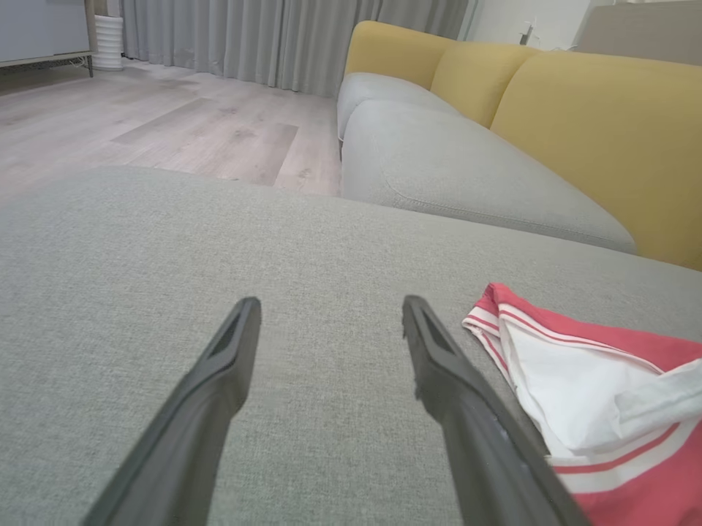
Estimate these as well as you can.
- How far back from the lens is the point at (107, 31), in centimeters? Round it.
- Looking through the camera, the point at (107, 31) is about 252 centimeters away.
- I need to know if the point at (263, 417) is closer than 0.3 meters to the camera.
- yes
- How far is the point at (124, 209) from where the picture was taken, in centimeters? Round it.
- The distance between the lens and the point at (124, 209) is 34 centimeters.
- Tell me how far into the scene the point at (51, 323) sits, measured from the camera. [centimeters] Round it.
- Looking through the camera, the point at (51, 323) is about 21 centimeters away.
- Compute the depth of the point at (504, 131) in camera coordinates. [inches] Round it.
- Along the camera's viewing axis, the point at (504, 131) is 59 inches out.
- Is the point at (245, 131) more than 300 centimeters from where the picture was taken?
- no
